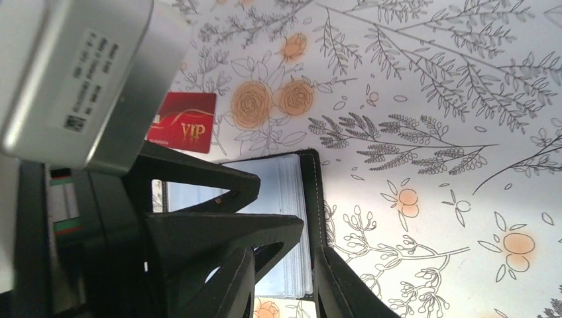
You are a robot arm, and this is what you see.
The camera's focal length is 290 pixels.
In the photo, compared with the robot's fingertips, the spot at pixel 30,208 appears higher.
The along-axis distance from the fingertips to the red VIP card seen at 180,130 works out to 17.8 cm.
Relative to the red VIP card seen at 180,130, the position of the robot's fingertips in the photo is lower.
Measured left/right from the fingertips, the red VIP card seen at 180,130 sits 10.2 cm left.
